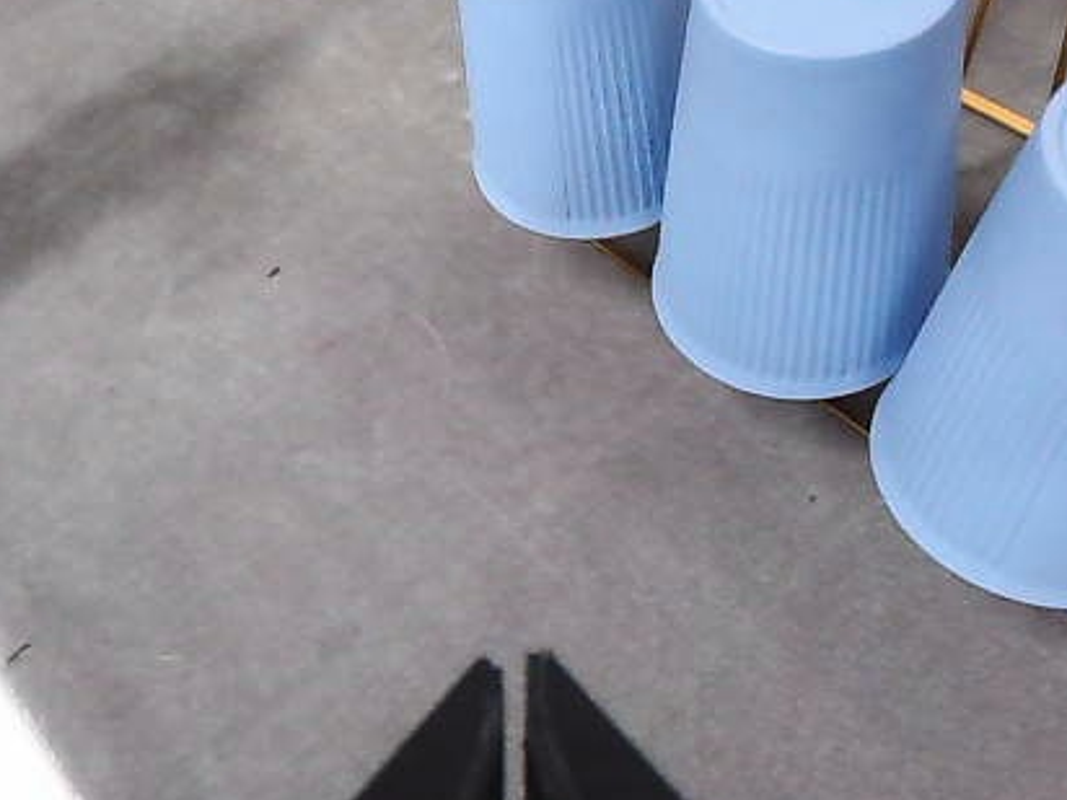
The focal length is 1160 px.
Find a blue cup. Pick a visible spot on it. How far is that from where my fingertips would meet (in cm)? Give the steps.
Where the fingertips would meet: at (516, 696), depth ≈ 12.3 cm
Blue cup: at (806, 236), depth ≈ 27.0 cm
Ahead = object depth − fingertip depth = 27.0 − 12.3 = 14.7 cm
Right of the fingertips ≈ 6.8 cm
Down from the fingertips ≈ -7.1 cm
Total distance = √(ahead² + right² + down²) = √(14.7² + 6.8² + (-7.1)²) = 17.7 cm
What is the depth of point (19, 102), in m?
0.506
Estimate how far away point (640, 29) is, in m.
0.300
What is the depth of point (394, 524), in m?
0.367
